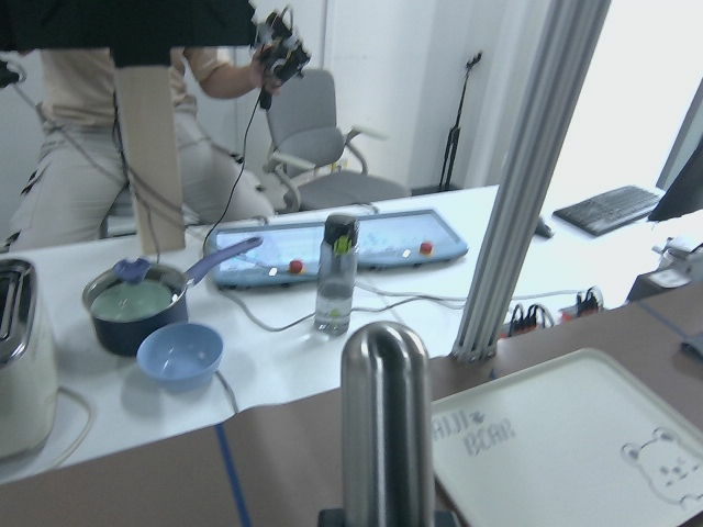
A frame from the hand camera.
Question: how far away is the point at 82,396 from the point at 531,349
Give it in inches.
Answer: Around 28.0 inches.

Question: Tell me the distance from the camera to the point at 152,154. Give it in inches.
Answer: Around 40.5 inches.

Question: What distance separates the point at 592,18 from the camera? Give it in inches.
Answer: Around 21.6 inches.

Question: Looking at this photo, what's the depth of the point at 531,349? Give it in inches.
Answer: Around 32.4 inches.

